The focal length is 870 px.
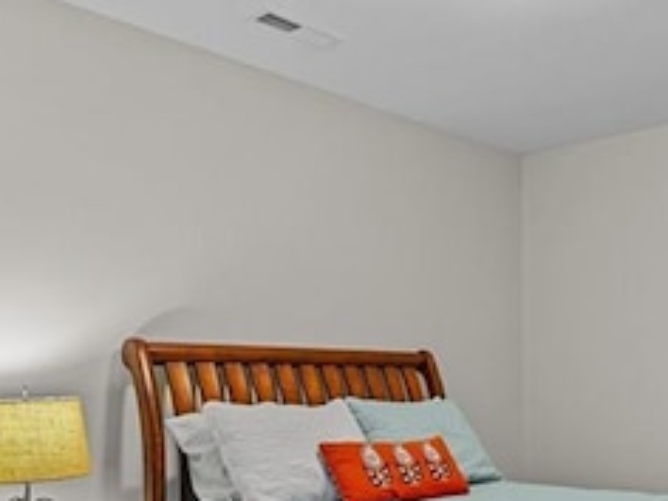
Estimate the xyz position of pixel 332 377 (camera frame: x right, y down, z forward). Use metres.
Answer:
(0.00, 0.56, 3.89)

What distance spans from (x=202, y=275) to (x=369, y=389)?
88cm

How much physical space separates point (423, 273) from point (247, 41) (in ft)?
4.69

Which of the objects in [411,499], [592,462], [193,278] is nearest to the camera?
[411,499]

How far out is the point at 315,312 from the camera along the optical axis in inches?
159

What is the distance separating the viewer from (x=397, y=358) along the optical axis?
417cm

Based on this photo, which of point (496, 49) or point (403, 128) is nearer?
point (496, 49)

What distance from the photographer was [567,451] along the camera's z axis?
459 cm

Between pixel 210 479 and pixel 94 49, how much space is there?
1.60m

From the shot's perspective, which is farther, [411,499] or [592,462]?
[592,462]

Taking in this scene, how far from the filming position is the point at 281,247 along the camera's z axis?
397 centimetres

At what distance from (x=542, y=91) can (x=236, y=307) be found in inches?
65.6

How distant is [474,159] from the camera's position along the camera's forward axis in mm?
4869

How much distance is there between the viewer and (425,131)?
465 centimetres

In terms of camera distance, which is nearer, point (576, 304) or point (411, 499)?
point (411, 499)

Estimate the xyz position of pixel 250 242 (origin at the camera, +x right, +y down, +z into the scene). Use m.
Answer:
(-0.32, -0.02, 3.86)

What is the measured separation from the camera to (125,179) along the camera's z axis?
3.56 metres

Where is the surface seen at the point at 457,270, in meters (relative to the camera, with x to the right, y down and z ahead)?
(0.66, 0.11, 4.67)

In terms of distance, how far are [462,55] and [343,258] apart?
43.0 inches

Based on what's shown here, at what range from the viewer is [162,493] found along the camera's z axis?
10.6ft

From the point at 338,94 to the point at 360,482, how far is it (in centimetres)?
193

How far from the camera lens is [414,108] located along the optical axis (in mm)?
4388

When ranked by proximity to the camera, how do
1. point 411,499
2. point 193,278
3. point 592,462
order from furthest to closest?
point 592,462 → point 193,278 → point 411,499
